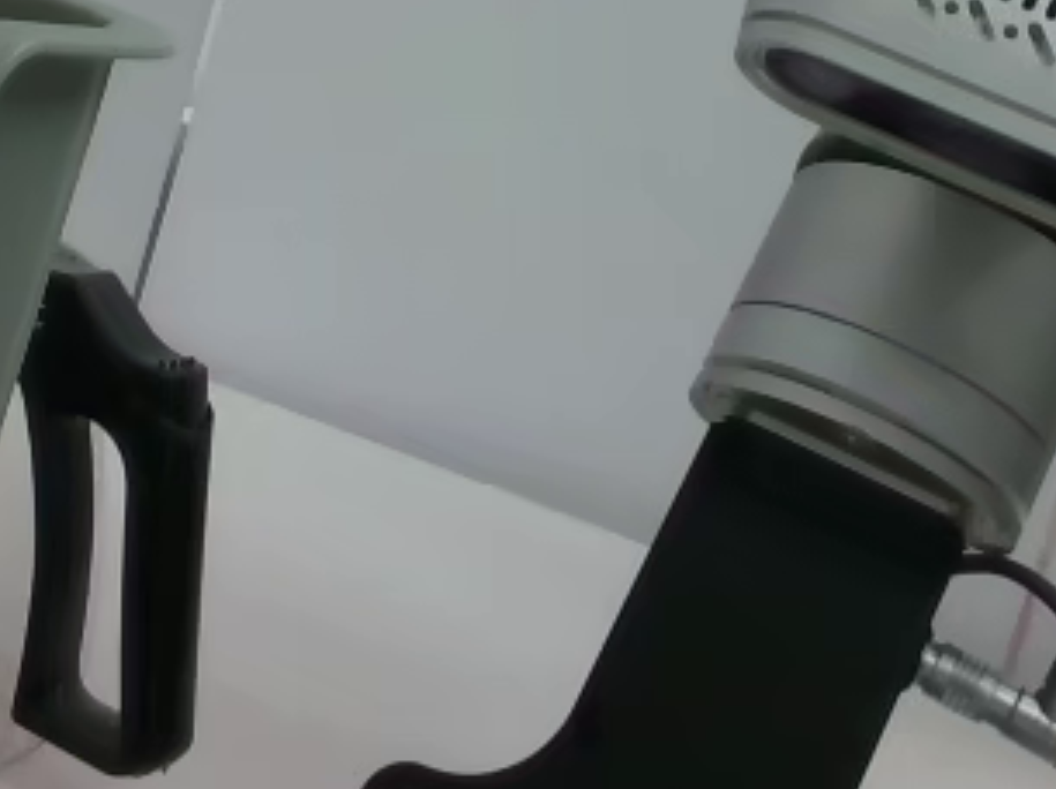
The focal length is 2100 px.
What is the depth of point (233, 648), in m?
0.612
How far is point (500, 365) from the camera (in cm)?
86.5
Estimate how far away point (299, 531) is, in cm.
72.9
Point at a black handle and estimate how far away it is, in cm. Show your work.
Pixel: (95, 372)
Opposite edges: (108, 773), (118, 282)
Span in pixels = √((118 - 108)² + (773 - 282)²) = 491 px
True span ≈ 10.8 cm
Depth = focal length × true span / span in pixels = 2100 × 10.8 / 491 = 46.2 cm
